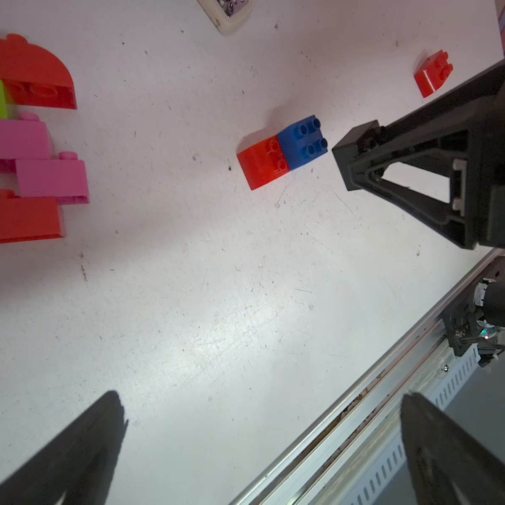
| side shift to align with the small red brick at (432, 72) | 22.8 cm right. |
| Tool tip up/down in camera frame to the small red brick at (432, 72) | Up. |
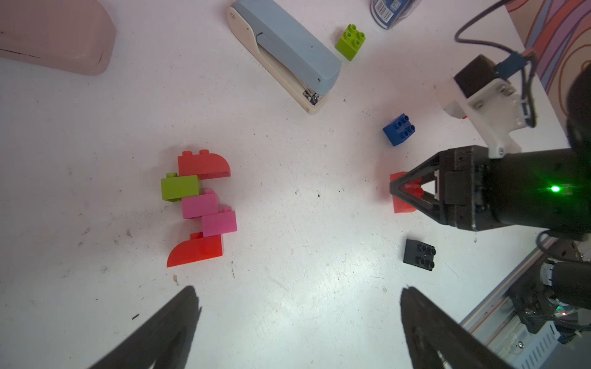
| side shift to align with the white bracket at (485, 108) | 18.3 cm right. |
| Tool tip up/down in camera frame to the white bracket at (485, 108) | Up. |
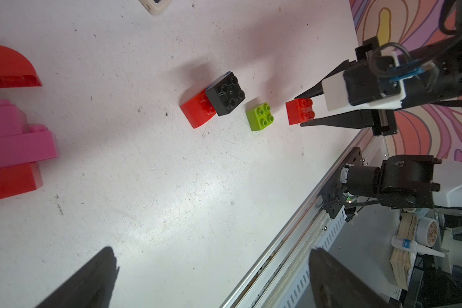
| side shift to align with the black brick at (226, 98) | 1.8 cm right. |
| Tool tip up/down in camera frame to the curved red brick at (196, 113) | Up. |
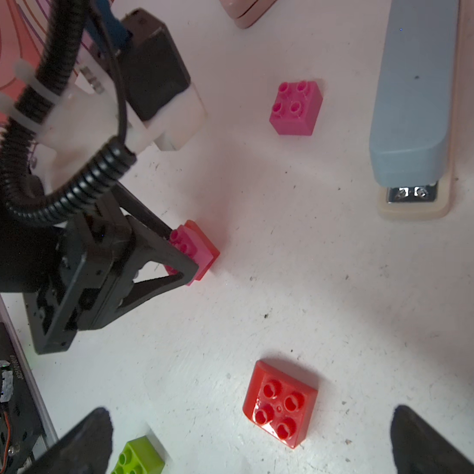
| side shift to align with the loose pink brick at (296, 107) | 3.1 cm right. |
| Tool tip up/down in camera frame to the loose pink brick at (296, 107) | Up. |
